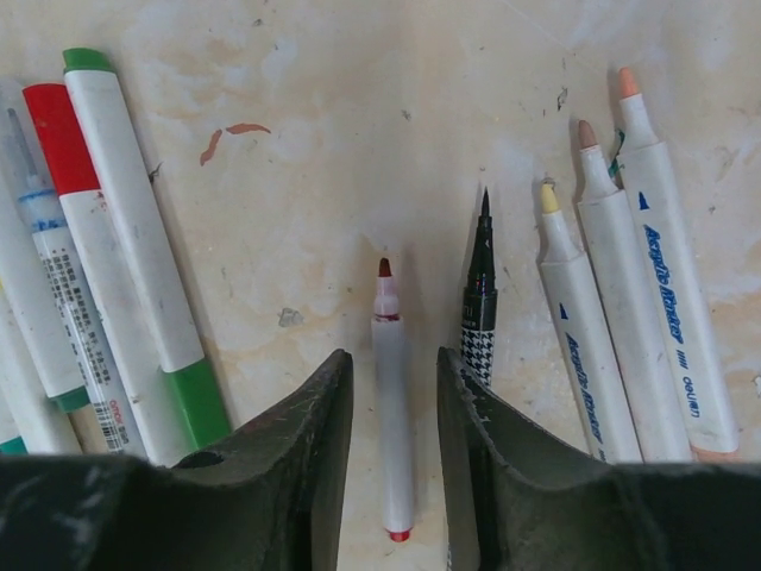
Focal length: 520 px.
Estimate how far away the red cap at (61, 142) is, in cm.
13.8
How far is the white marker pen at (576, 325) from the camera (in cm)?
13.8
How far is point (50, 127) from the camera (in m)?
0.141
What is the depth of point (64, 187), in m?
0.143
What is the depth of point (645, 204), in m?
0.133
